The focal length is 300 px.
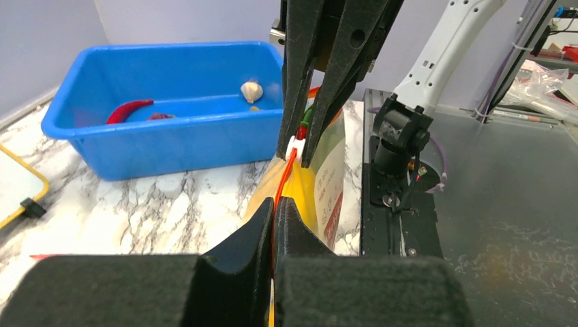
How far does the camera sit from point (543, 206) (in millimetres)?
536

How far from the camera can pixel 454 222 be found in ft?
1.613

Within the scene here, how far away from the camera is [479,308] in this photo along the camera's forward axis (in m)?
0.387

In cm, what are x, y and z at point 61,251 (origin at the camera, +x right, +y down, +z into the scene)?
(-31.5, 11.5, 39.9)

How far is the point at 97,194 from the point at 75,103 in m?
0.155

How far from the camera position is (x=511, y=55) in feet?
2.099

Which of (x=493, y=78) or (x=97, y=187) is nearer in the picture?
(x=97, y=187)

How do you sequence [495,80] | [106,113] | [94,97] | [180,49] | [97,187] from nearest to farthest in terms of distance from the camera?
[97,187] → [94,97] → [106,113] → [180,49] → [495,80]

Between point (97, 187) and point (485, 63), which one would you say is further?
point (485, 63)

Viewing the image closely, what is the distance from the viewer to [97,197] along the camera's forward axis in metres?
0.471

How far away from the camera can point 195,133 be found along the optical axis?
457 mm

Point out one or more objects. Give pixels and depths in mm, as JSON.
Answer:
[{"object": "zipper strip", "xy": [285, 174], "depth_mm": 167}]

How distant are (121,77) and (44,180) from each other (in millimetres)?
287

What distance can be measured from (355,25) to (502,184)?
57.6 centimetres

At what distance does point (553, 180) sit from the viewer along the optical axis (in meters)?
0.593

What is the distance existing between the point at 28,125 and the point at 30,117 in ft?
0.102

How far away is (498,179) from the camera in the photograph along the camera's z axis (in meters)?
0.582

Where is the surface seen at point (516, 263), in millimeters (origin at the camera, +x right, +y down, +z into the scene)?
(341, 145, 442)
